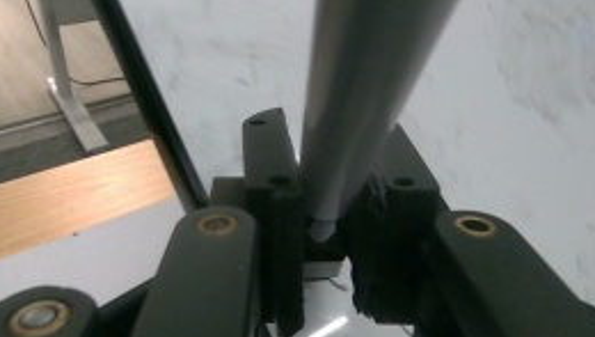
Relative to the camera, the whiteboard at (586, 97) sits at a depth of 211 mm.
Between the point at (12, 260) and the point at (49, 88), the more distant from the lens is the point at (49, 88).
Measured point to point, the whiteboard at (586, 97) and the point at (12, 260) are 296 mm apart.
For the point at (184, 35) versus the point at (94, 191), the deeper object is the point at (94, 191).
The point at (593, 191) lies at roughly 195 mm from the camera.
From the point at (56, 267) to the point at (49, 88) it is 1429 mm.
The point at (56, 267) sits 270 mm from the camera.
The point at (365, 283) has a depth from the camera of 93 mm.
